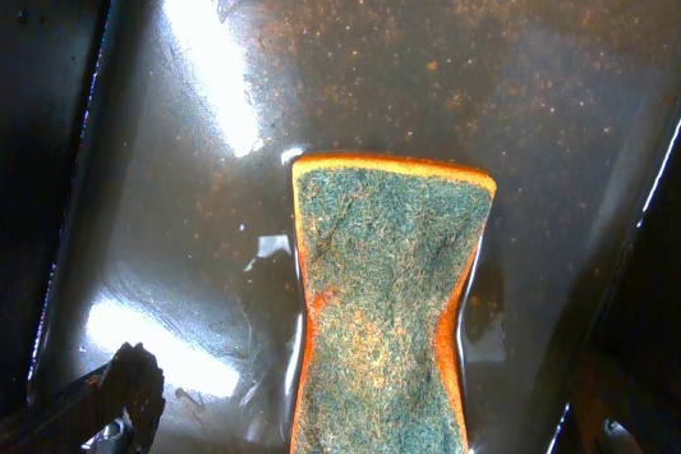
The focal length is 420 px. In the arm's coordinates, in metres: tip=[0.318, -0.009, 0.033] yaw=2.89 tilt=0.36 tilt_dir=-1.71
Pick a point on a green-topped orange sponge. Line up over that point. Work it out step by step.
Green-topped orange sponge: at (391, 301)
Going straight down, the gripper lands at: (366, 338)
Gap right in the image ~ 0.007 m
Gap up in the image ~ 0.011 m
Image right, in the arm's axes = (cos(yaw), sin(yaw)) = (cos(2.89), sin(2.89)) = (-0.969, 0.249)
Image up, in the arm's axes = (-sin(yaw), cos(yaw)) = (-0.249, -0.969)
Move = gap right * image right + gap up * image up = 0.007 * (-0.969, 0.249) + 0.011 * (-0.249, -0.969) = (-0.010, -0.009) m
Goal = tip + move = (0.318, -0.009) + (-0.010, -0.009) = (0.308, -0.018) m
Distance to move = sqrt((-0.010)**2 + (-0.009)**2) = 0.013 m
Lined up to begin with (within 0.02 m)? 0.013 < 0.02, so yes
